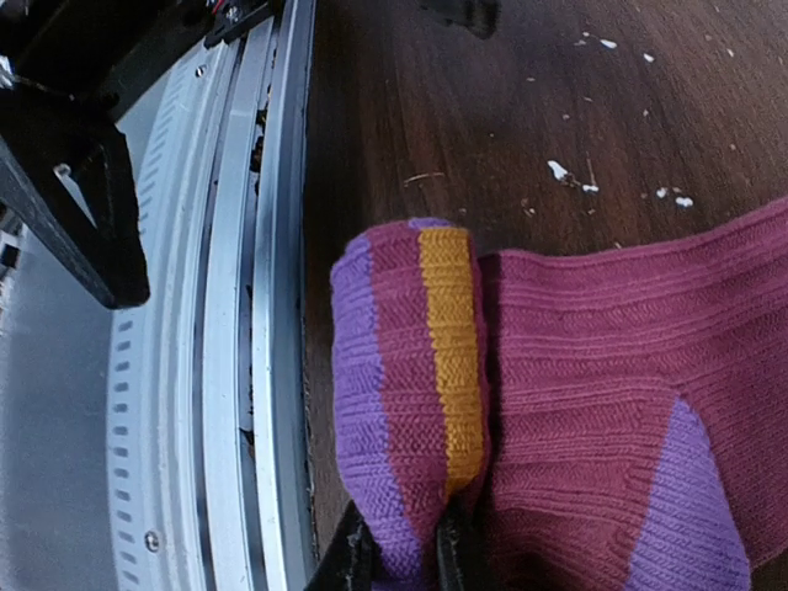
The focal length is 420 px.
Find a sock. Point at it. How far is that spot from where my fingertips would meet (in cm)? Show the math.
Where the fingertips would meet: pixel (406, 517), depth ≈ 9.2 cm
Sock: pixel (406, 282), depth ≈ 8.4 cm
Ahead = object depth − fingertip depth = 8.4 − 9.2 = -0.8 cm
Right of the fingertips ≈ 0.0 cm
Down from the fingertips ≈ -5.7 cm
Distance = √(ahead² + right² + down²) = √((-0.8)² + 0.0² + (-5.7)²) = 5.8 cm
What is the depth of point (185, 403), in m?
0.155
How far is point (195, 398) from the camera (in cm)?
15.4
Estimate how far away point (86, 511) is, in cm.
17.5
